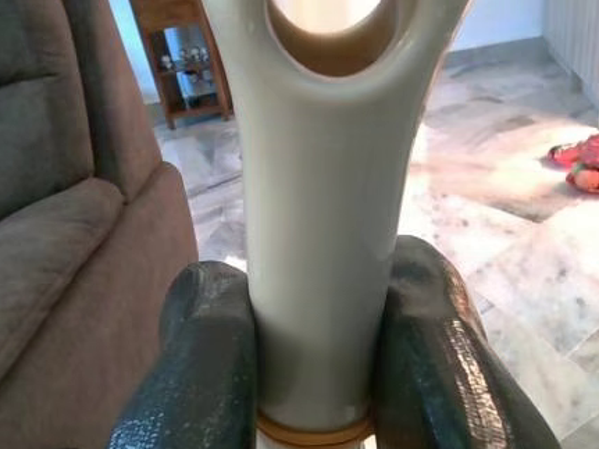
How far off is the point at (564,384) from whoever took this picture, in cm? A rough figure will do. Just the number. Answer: 105
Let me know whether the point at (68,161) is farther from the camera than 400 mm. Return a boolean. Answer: true
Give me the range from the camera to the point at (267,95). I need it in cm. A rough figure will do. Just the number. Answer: 6
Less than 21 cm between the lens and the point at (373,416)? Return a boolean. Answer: true
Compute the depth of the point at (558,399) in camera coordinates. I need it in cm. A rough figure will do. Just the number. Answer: 102
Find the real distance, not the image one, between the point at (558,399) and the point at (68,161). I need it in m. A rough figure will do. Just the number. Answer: 0.94
